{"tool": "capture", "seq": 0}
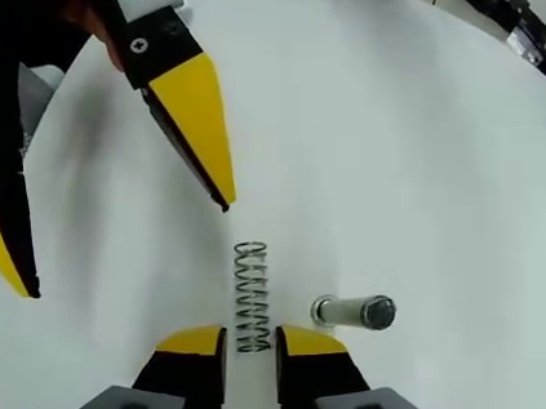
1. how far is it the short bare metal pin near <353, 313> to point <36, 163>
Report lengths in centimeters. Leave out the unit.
20.9
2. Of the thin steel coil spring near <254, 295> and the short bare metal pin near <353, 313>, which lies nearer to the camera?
short bare metal pin
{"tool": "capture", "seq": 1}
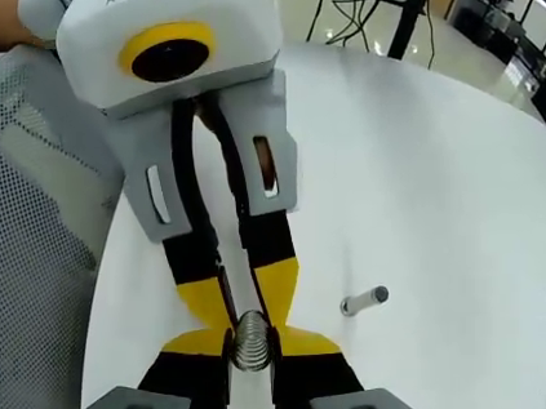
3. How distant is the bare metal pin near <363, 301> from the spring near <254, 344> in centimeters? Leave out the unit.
9.4
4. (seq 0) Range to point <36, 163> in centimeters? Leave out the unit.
13.8
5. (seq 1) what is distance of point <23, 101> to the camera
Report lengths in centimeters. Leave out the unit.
13.8
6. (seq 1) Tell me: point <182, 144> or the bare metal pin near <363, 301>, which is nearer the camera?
point <182, 144>
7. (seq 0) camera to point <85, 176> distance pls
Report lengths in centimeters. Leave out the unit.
13.8
